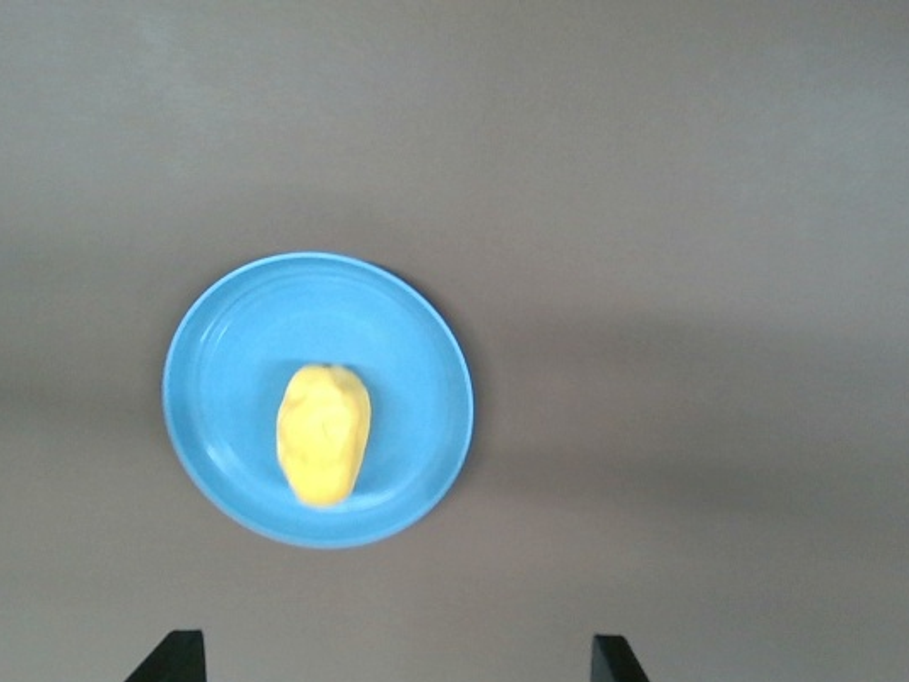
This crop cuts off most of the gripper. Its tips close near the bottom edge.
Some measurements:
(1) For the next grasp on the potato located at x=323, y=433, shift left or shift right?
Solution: left
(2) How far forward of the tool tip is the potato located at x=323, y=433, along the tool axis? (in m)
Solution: 0.231 m
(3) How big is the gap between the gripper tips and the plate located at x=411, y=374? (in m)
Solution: 0.273 m
